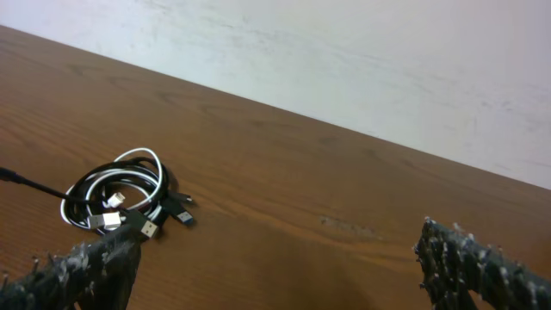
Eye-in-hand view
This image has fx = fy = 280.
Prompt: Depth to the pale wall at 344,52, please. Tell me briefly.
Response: Depth: 0.531 meters.

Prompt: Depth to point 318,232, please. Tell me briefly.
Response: Depth: 0.329 meters.

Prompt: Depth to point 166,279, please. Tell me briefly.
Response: Depth: 0.243 meters.

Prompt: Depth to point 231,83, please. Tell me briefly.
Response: Depth: 0.611 meters.

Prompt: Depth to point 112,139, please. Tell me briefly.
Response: Depth: 0.391 meters.

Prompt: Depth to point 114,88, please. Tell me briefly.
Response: Depth: 0.522 meters.

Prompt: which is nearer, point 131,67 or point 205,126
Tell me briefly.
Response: That's point 205,126.

